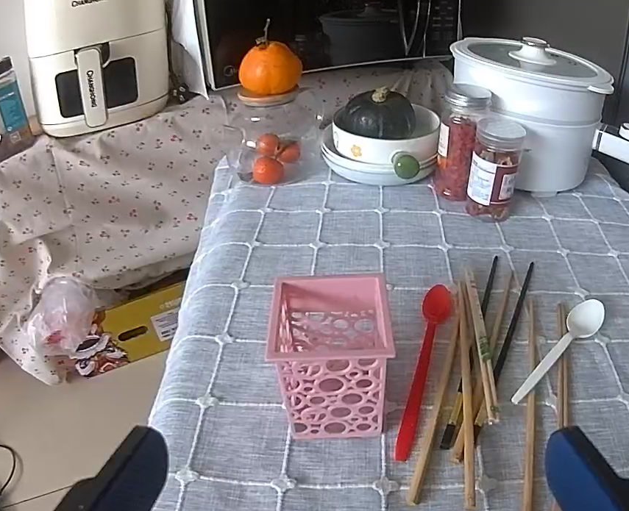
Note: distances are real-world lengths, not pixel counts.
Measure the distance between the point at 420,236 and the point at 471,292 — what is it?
10.8cm

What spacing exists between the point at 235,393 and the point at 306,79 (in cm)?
54.5

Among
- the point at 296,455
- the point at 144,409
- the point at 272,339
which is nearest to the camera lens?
the point at 272,339

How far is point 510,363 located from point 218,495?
0.857ft

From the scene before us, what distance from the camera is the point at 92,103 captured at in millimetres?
556

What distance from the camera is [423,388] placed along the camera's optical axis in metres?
0.343

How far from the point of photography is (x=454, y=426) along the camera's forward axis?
0.308 metres

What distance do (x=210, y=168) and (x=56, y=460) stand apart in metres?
0.565

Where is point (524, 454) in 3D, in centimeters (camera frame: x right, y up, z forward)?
(15.2, -14.3, 28.1)

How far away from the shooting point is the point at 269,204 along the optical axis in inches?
22.75

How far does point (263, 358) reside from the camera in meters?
0.385

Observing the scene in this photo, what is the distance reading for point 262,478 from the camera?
291 millimetres

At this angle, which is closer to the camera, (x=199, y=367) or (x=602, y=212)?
(x=199, y=367)

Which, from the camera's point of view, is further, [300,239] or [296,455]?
[300,239]

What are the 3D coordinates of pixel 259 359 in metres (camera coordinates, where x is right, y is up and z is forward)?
(-0.049, -0.089, 0.383)

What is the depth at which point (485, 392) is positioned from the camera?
323 mm

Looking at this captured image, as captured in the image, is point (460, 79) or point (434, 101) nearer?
point (460, 79)

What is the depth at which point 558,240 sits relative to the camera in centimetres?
49.1

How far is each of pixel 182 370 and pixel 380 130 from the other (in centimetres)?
38.2

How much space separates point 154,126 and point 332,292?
495mm

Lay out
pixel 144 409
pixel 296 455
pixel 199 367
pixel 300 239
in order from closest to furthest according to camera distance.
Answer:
pixel 296 455 → pixel 199 367 → pixel 300 239 → pixel 144 409

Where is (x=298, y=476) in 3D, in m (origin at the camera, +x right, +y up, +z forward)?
(-0.014, -0.154, 0.291)

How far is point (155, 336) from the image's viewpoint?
77.9cm
